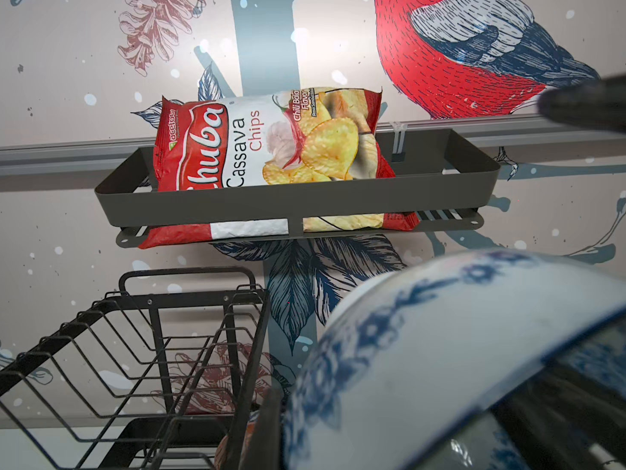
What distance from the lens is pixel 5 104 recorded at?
386mm

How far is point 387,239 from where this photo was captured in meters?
0.476

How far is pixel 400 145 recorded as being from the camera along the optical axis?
1.248ft

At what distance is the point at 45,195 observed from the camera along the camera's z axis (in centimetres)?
42.2

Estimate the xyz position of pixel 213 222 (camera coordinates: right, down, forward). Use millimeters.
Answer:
(-101, -12, 285)

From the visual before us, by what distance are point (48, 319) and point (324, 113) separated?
0.553 m

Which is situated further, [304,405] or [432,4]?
[432,4]

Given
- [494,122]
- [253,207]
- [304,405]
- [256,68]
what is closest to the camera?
[304,405]

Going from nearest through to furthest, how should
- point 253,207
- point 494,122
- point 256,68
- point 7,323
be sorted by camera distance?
point 253,207 < point 494,122 < point 256,68 < point 7,323

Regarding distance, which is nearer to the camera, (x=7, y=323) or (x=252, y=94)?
(x=252, y=94)

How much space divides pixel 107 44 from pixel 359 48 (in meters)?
0.354

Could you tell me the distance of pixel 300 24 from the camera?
400 millimetres

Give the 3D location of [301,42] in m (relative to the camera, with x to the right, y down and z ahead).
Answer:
(-0.017, -0.252, 0.406)

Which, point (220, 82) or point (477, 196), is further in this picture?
point (220, 82)

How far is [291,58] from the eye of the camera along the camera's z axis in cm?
40.9

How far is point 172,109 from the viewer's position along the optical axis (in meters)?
0.340

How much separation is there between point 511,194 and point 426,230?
0.248 metres

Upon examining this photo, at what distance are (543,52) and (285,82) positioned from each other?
35.6 centimetres

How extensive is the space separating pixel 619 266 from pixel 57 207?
888mm

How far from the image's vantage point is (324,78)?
0.417 metres

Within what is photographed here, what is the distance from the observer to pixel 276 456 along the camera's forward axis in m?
0.067

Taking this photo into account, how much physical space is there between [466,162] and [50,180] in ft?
1.921

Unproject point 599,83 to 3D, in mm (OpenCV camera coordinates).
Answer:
(52, -26, 56)
